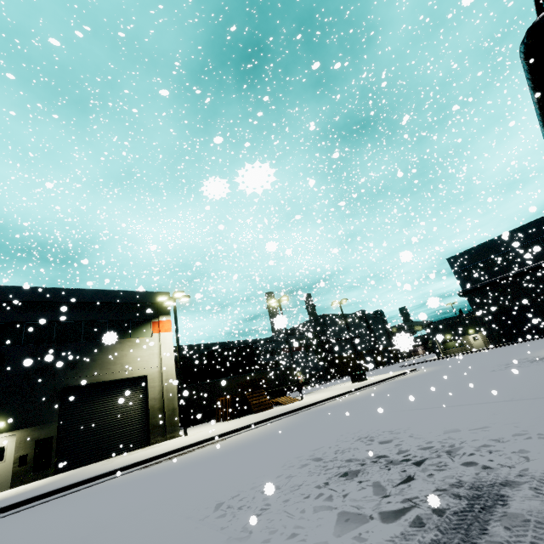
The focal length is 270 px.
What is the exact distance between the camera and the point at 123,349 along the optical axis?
19.5 m

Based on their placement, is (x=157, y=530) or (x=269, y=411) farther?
(x=269, y=411)

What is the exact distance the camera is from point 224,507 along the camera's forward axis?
5.53 m

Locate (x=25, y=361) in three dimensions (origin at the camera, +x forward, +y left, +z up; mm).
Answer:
(4078, 3702, -1345)

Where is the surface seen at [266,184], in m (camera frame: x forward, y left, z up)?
(1.11, 0.02, 0.36)

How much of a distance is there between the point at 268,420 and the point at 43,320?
45.8 feet

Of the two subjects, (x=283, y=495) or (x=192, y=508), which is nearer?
(x=283, y=495)

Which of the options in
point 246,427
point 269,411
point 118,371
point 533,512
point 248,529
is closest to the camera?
point 533,512

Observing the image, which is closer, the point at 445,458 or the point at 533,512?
the point at 533,512

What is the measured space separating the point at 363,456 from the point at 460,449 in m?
2.13

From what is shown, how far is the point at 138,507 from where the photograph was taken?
6.91 metres

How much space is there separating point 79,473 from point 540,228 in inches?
2183

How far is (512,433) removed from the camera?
229 inches

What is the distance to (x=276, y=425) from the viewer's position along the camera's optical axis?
15.1 m

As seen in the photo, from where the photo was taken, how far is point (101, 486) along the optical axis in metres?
10.3

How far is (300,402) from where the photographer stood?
75.1ft

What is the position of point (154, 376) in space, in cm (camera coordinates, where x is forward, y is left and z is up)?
(2003, 867, -767)

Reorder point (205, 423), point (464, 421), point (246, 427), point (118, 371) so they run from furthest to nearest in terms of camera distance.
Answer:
point (205, 423) → point (118, 371) → point (246, 427) → point (464, 421)

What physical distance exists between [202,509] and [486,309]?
50085mm

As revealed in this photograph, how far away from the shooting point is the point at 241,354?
38156 millimetres

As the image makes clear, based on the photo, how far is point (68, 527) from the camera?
664 cm

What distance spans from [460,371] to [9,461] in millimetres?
28637

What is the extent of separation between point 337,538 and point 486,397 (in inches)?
365
